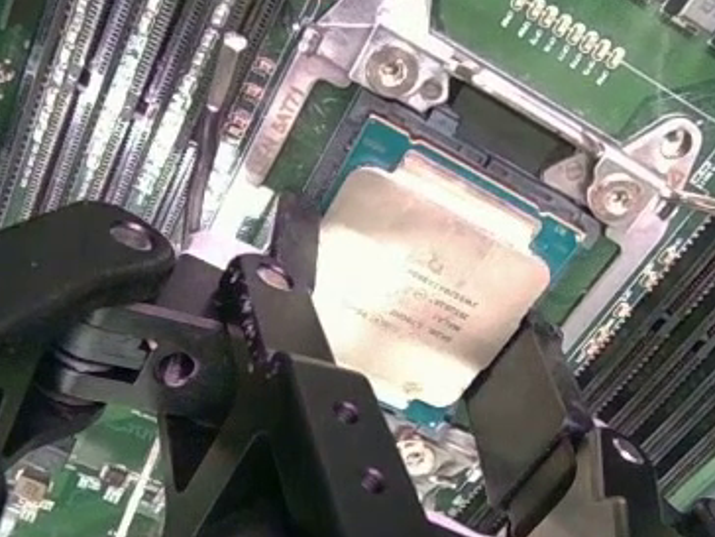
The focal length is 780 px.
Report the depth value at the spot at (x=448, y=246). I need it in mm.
approx. 142 mm
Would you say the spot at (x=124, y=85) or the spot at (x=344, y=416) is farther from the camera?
the spot at (x=124, y=85)
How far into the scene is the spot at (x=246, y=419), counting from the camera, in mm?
approx. 94 mm
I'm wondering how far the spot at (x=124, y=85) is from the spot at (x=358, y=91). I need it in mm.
approx. 40 mm
